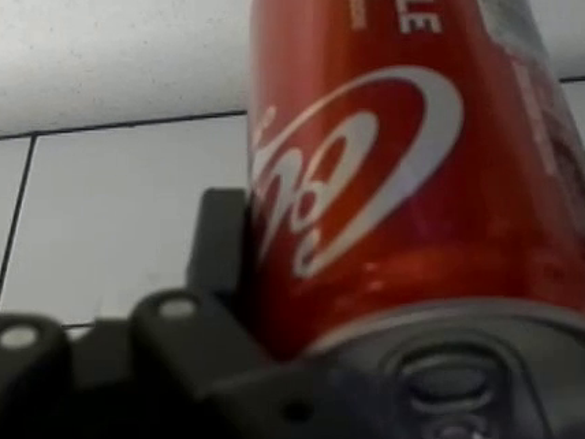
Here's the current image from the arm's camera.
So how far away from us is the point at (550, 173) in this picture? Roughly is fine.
Its depth is about 0.14 meters.
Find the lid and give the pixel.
(567, 383)
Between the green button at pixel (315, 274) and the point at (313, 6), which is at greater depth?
I don't see the green button anywhere in the frame.
